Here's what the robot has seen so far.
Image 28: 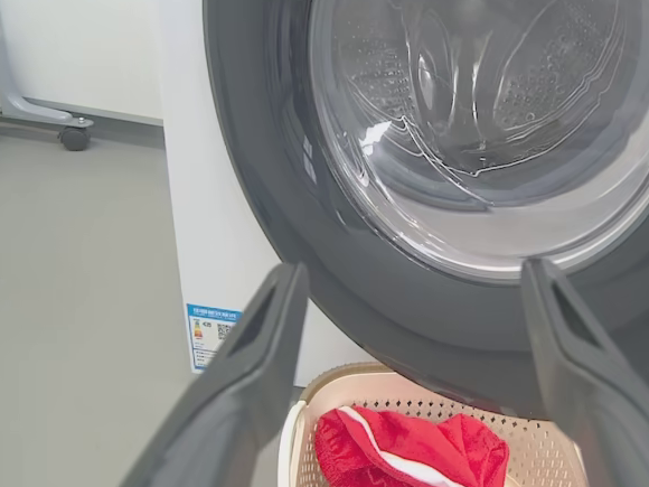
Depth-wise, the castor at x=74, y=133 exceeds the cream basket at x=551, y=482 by 59.3 cm.
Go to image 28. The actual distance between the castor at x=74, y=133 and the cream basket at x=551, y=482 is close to 99.6 cm.
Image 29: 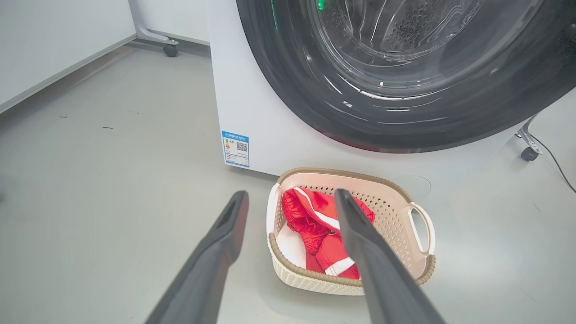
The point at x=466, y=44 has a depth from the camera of 27.8 cm.
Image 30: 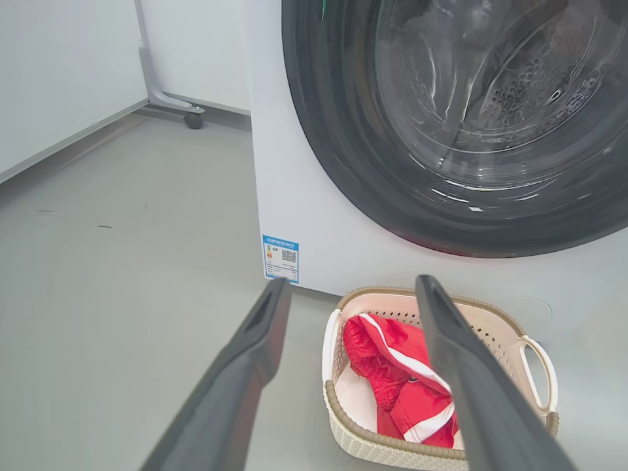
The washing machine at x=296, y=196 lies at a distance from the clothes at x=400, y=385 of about 27.0 cm.
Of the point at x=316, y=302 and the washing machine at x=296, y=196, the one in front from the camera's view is the washing machine at x=296, y=196.
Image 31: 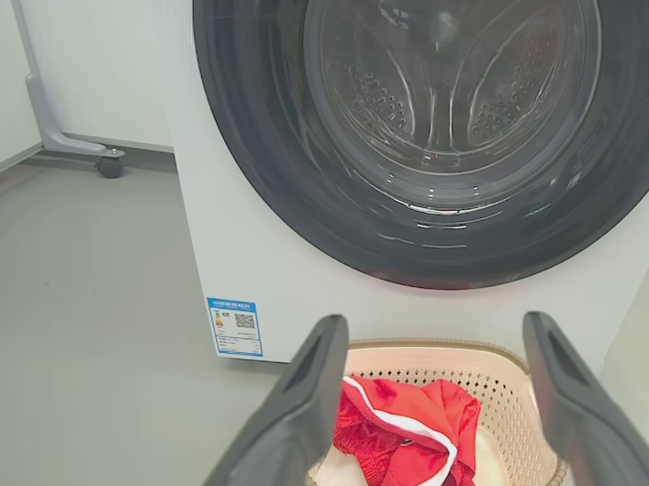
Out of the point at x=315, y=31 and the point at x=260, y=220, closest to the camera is the point at x=315, y=31.
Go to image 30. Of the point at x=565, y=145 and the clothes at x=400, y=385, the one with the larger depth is the clothes at x=400, y=385.
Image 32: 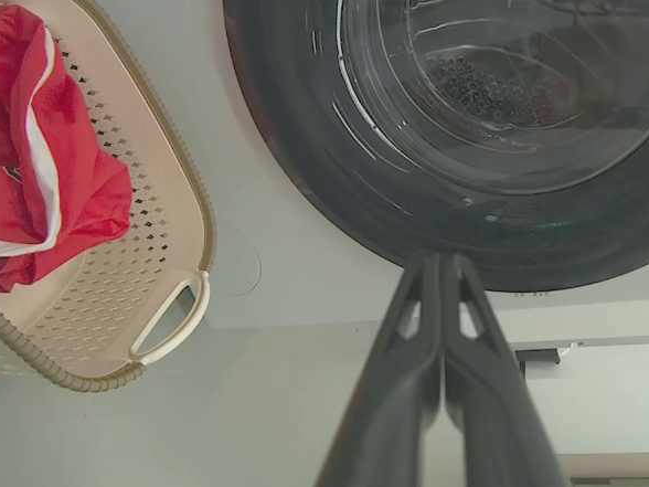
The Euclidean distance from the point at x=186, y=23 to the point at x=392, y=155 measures 19.0 cm.
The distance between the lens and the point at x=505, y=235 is 43.1 cm.
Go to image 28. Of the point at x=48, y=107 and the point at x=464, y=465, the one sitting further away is the point at x=48, y=107.
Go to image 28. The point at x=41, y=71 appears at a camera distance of 107.9 cm.
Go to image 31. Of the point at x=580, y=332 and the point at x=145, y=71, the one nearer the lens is the point at x=580, y=332.
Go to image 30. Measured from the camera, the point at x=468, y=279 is 43.6 cm away.
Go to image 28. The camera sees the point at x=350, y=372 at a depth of 51.8 cm.
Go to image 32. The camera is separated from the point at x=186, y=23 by 41.9 cm.
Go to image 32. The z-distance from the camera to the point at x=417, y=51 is 39.6 cm.
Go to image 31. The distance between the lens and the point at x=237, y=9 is 37.7 cm.
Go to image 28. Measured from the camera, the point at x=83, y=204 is 92.4 cm away.
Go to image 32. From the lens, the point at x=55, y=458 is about 52.0 cm away.
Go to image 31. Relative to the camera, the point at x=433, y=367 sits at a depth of 49.2 cm.
